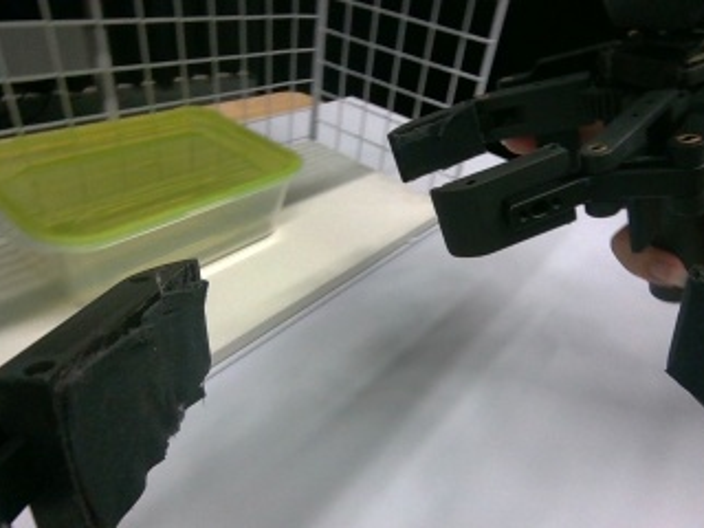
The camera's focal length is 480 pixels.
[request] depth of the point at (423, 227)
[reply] 36.3 centimeters from the camera.
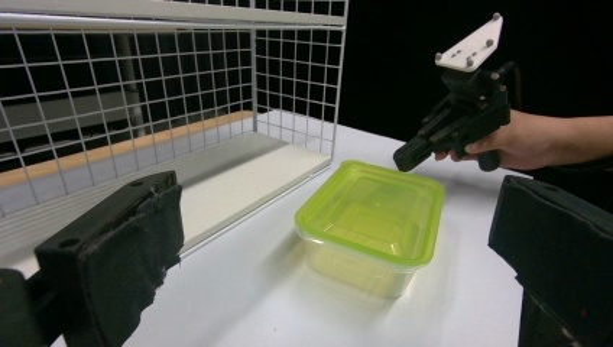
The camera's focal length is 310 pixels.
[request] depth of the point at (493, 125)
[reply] 33.3 centimeters from the camera.
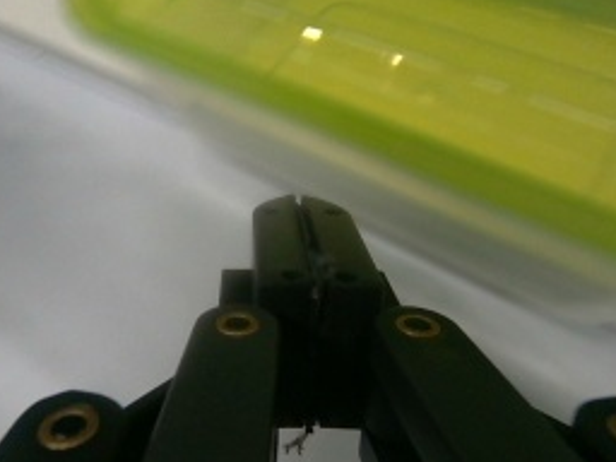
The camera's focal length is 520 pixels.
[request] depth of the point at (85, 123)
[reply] 17.7 centimeters from the camera.
